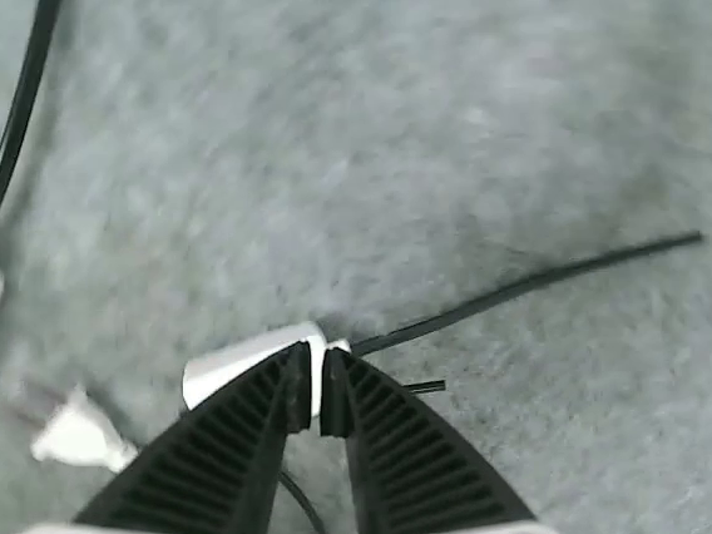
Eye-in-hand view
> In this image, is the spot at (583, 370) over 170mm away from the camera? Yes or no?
Yes.
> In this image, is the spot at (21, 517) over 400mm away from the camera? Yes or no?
No.
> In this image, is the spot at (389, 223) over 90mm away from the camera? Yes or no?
Yes.
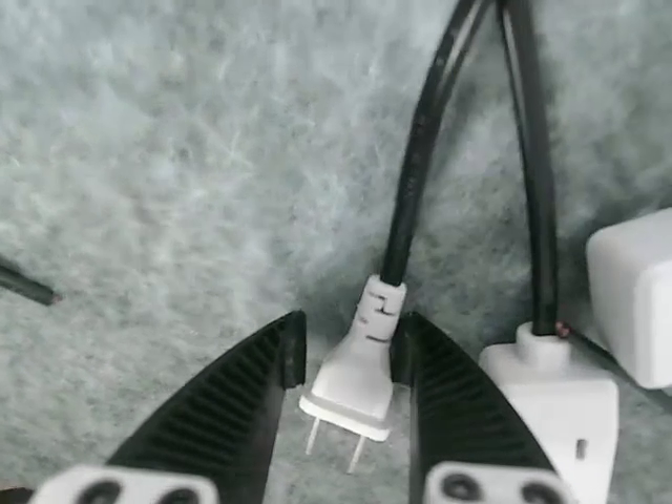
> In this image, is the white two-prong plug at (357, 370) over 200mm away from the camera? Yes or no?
No.
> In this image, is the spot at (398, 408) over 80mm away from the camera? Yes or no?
Yes.
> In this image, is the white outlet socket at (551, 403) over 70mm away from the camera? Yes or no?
Yes.
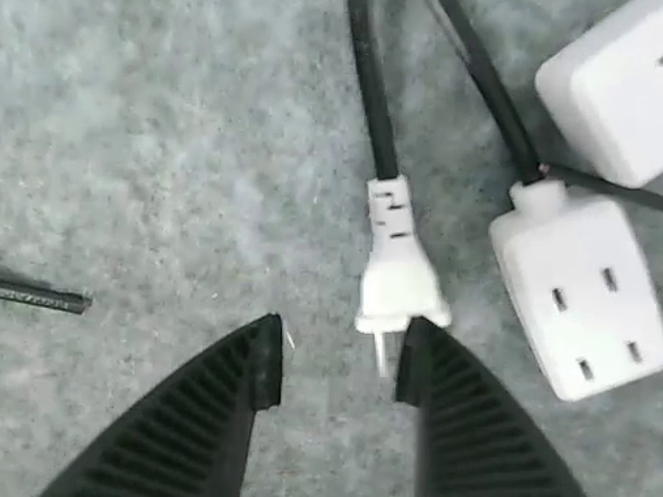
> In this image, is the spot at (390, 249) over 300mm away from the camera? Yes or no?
No.
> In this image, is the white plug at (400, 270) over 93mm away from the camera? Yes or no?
Yes.
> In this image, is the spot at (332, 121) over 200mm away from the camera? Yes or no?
No.
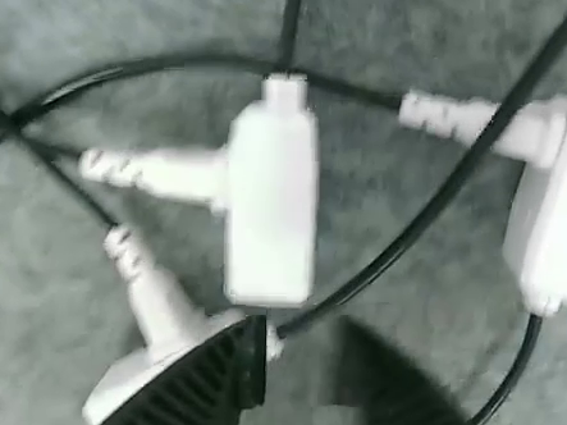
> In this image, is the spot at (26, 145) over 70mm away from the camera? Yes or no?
Yes.
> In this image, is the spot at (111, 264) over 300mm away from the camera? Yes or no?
No.
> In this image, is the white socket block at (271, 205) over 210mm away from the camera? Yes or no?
No.
